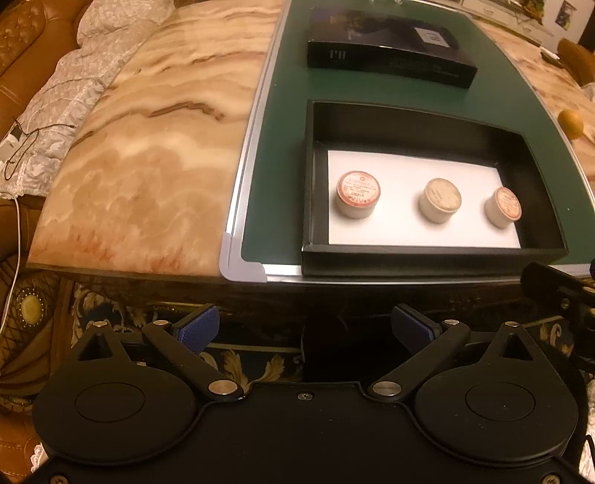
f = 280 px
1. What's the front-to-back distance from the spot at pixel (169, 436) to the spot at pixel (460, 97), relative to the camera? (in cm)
Approximately 31 cm.
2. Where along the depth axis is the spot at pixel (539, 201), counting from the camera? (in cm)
Approximately 23 cm.
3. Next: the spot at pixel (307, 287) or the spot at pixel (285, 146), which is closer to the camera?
The spot at pixel (307, 287).
